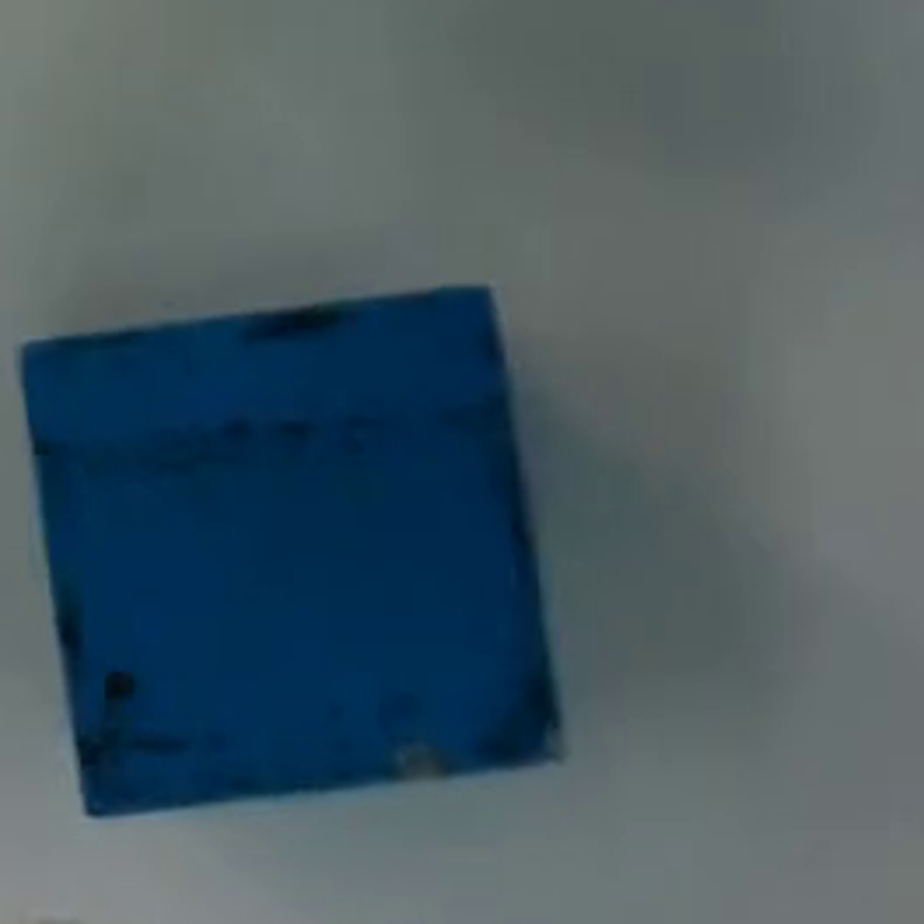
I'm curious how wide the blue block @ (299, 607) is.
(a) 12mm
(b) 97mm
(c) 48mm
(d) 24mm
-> c
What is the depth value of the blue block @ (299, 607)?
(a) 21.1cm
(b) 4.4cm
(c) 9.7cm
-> a
